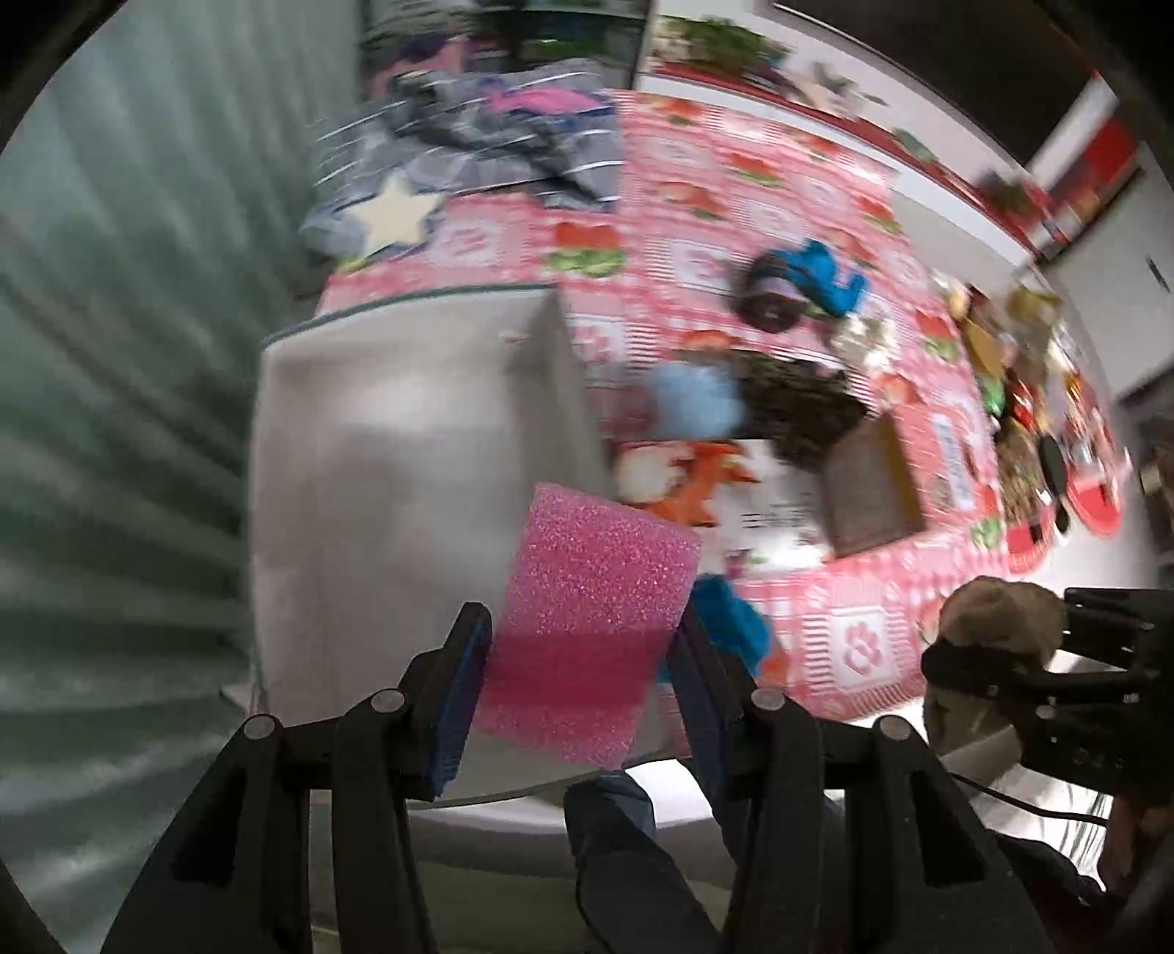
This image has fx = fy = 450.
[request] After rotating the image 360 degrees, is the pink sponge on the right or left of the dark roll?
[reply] Left.
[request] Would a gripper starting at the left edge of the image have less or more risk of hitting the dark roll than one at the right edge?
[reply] Less.
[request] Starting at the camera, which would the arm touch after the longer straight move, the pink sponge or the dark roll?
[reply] The dark roll.
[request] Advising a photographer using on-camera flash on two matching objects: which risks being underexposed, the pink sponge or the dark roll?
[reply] The dark roll.
